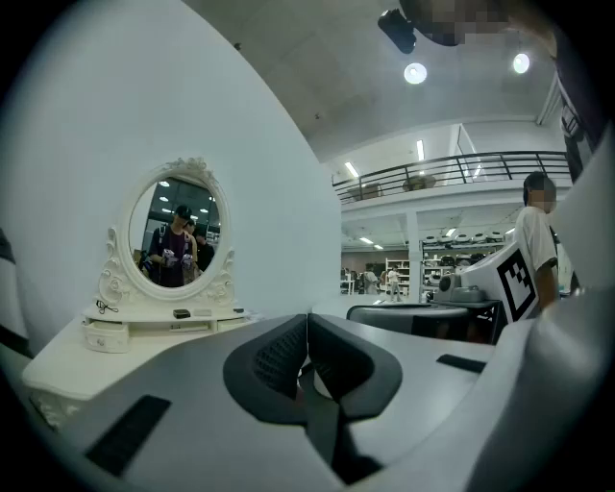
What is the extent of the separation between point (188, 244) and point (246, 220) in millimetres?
361

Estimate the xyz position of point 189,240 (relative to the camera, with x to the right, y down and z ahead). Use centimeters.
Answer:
(-60.3, -2.1, 64.3)

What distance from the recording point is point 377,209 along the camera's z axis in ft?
11.18

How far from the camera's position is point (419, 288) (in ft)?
8.55

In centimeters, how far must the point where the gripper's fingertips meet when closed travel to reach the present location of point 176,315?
67.4

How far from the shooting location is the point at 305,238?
133.3 cm

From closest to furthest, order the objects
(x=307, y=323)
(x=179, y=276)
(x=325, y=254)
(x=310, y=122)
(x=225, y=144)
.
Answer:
(x=307, y=323) → (x=179, y=276) → (x=225, y=144) → (x=325, y=254) → (x=310, y=122)

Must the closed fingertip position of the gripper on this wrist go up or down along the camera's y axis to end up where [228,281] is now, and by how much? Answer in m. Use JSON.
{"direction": "down", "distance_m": 0.149}

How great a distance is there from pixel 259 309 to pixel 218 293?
33.9 centimetres

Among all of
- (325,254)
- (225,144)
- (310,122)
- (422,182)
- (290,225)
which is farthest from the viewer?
(310,122)

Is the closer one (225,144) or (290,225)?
(225,144)

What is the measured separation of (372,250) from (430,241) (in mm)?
2524

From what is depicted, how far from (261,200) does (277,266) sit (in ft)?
1.61

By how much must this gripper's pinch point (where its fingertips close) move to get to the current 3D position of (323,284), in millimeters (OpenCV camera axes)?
(183, 386, 1440)

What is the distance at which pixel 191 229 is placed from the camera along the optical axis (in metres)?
0.65

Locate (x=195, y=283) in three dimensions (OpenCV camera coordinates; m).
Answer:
(-0.538, 0.192, 0.602)

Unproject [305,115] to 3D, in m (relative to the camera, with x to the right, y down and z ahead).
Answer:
(-0.021, -3.706, 3.387)

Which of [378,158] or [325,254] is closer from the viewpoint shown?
[325,254]

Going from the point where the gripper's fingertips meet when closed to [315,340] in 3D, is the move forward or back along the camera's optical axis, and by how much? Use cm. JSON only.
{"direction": "back", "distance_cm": 2.0}

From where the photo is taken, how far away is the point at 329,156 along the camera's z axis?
14.208 ft

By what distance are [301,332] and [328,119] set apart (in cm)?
493.9

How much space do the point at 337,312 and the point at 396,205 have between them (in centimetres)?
312.3

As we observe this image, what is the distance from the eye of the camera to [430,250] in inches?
104.45

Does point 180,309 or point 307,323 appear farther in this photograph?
point 180,309

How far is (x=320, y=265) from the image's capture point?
4.992 feet

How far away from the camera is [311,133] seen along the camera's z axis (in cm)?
384.3

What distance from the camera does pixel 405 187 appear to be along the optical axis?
3.25 meters
